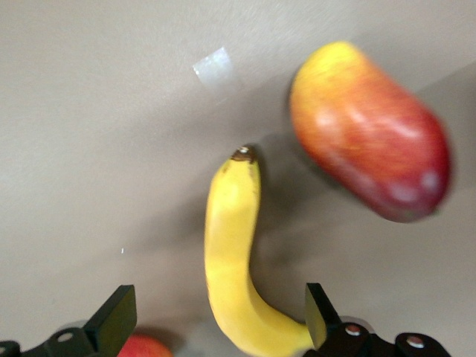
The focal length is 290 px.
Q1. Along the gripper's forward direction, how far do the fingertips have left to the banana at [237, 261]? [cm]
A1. 4.0

